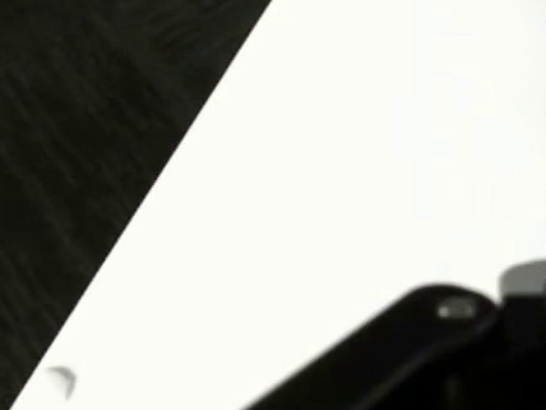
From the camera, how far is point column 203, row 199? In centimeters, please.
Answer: about 30.6 cm
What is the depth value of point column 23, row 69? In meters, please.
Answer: about 1.120 m
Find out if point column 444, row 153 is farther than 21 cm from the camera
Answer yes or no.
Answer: yes
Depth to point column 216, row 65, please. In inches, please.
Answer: about 42.0 in
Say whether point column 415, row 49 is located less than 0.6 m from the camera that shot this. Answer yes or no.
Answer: yes
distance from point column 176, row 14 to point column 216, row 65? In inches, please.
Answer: about 3.5 in
